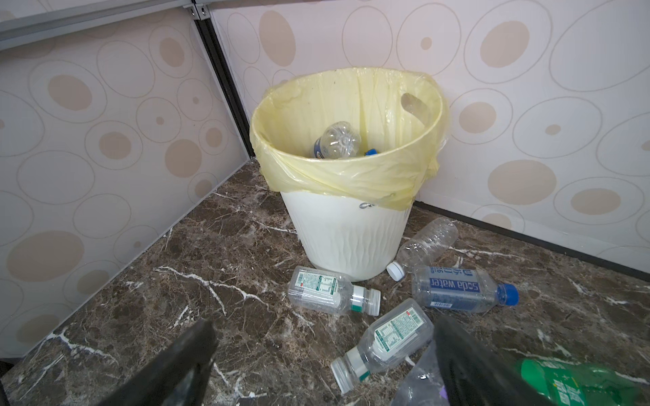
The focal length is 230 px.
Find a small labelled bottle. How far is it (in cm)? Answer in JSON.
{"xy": [321, 291], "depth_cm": 39.2}
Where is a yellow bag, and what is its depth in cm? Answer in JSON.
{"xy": [391, 103], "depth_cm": 40.8}
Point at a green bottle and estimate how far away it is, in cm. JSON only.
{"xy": [585, 384], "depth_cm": 27.9}
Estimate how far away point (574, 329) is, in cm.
36.6
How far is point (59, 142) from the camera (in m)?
0.443
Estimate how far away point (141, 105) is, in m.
0.536
